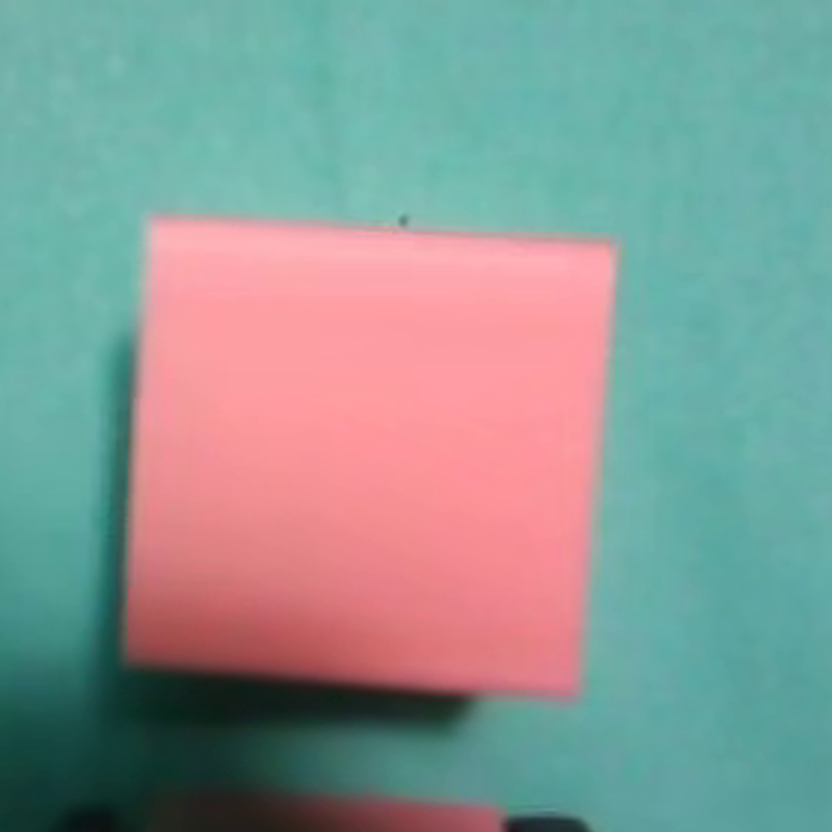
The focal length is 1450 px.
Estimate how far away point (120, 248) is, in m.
0.124
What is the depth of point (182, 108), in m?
0.123
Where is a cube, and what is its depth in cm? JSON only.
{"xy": [366, 405], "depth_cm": 9.3}
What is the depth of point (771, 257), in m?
0.121
